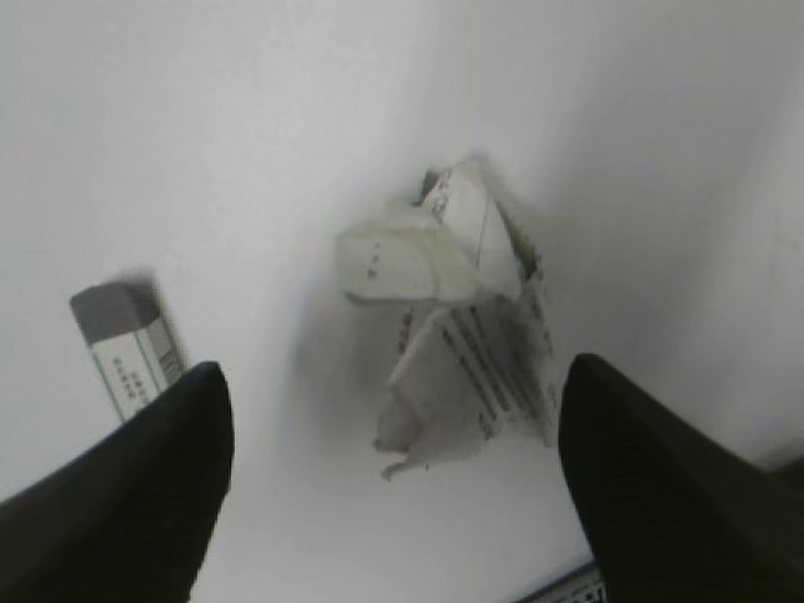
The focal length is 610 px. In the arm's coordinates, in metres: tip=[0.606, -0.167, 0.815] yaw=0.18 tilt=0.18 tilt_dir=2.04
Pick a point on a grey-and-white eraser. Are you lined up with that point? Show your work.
Grey-and-white eraser: pixel (118, 319)
Going straight down, the gripper lands at: (400, 383)
Gap right in the image ≈ -0.068 m
Gap up in the image ≈ 0.008 m
Image right, in the arm's axes = (cos(yaw), sin(yaw)) = (cos(0.18), sin(0.18)) = (0.984, 0.179)
Image up, in the arm's axes = (-sin(yaw), cos(yaw)) = (-0.179, 0.984)
Move = gap right * image right + gap up * image up = -0.068 * (0.984, 0.179) + 0.008 * (-0.179, 0.984) = (-0.068, -0.004) m
New position = tip + move = (0.606, -0.167) + (-0.068, -0.004) = (0.538, -0.171) m
Length of the move = sqrt((-0.068)^2 + (-0.004)^2) = 0.068 m
Lined up (within 0.02 m)? 0.068 >= 0.02, so no
